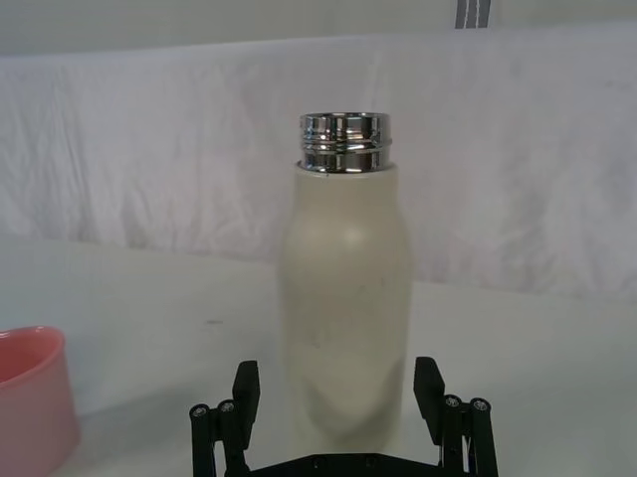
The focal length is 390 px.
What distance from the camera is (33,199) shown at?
0.73 meters

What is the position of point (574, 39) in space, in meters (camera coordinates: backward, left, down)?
(-0.427, -0.277, -0.226)

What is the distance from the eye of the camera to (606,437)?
274 millimetres

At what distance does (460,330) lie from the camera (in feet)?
1.32

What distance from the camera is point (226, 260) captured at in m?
0.59

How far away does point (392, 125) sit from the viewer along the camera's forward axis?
0.51 m

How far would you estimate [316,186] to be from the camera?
0.14 meters

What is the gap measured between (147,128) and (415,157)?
416 mm

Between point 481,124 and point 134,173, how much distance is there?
1.753 feet

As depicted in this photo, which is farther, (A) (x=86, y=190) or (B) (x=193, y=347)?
(A) (x=86, y=190)

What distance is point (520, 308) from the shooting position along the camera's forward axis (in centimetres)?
44.1

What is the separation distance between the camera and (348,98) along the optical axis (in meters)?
0.51

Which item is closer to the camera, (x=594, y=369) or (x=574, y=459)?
(x=574, y=459)

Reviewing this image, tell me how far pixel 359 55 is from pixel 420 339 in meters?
0.35

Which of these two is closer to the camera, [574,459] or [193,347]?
[574,459]

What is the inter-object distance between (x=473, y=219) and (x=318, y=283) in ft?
1.38

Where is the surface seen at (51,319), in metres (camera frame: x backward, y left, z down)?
(-0.439, 0.307, 0.085)
